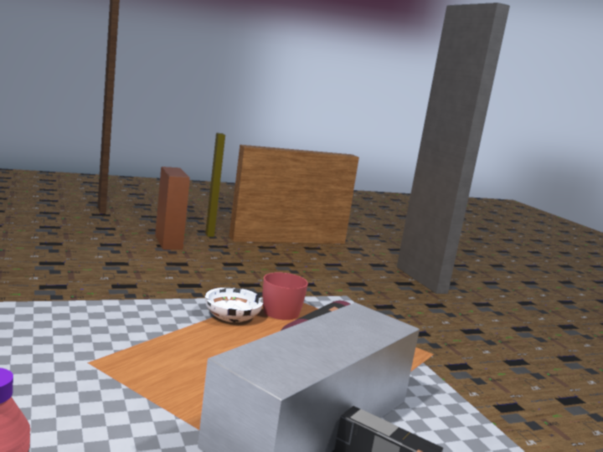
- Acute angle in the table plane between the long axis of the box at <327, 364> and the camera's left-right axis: 51 degrees
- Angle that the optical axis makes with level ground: 15 degrees
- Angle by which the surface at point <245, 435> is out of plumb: 0 degrees
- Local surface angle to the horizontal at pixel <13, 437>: 63 degrees
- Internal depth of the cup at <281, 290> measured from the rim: 5.2 centimetres
